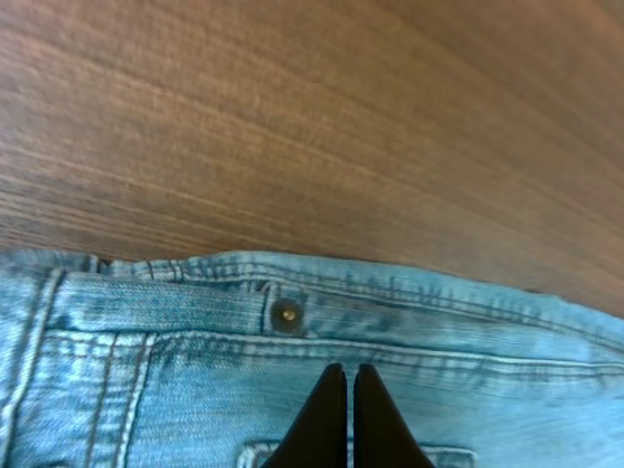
The image puts point [294, 194] at a depth of 16.9 cm.
The camera is separated from point [330, 235] by 17.4 cm.
The camera sees point [498, 126] at a depth of 21.4 cm.
